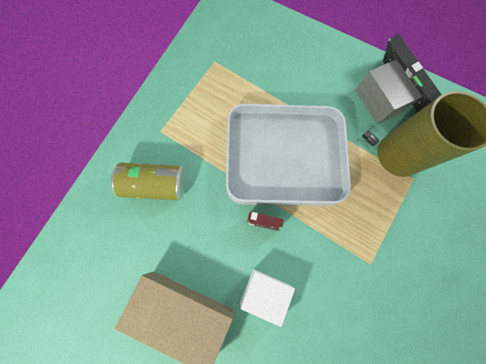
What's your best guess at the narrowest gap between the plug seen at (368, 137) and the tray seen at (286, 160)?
46 millimetres
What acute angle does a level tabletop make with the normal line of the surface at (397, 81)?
90°
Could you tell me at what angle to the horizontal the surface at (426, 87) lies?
27°
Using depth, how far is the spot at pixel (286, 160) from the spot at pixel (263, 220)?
146 millimetres
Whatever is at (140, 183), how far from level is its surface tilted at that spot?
19°
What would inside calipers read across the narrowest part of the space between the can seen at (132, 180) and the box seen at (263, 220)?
131 millimetres
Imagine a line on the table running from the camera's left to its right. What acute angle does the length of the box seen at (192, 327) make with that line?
24°
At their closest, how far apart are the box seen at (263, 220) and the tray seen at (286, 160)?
20 millimetres
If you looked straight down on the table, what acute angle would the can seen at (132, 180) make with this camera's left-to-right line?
3°
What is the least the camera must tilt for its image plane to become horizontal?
13°
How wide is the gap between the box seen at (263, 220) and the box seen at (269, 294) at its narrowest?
80 millimetres
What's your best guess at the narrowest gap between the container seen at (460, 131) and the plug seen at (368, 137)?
5 millimetres
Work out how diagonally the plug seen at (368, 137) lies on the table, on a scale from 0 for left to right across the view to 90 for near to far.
46°
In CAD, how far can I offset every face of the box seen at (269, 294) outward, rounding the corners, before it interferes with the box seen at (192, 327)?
17 millimetres
